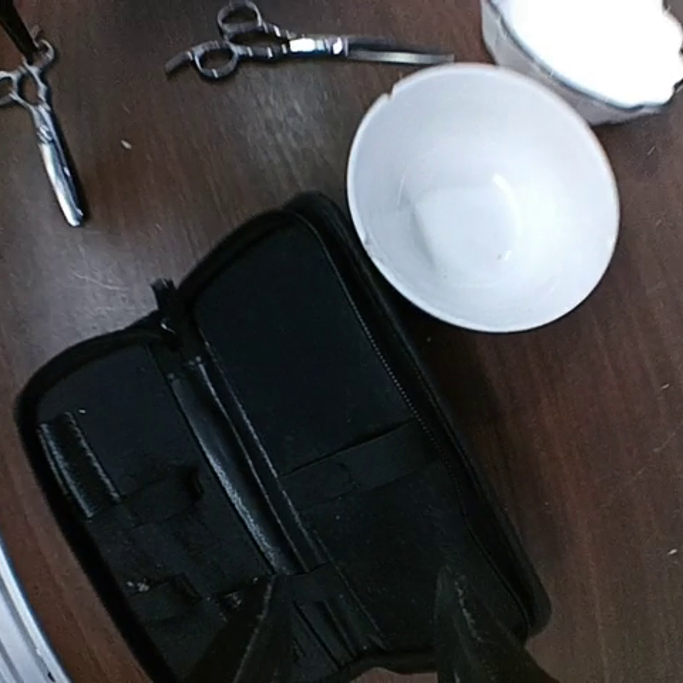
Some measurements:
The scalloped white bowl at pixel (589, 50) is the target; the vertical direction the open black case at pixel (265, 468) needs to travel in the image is up.
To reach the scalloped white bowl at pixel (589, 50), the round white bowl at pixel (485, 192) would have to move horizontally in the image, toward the right.
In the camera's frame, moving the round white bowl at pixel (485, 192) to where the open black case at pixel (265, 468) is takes 10.8 cm left, 13.5 cm down and 1.1 cm back.
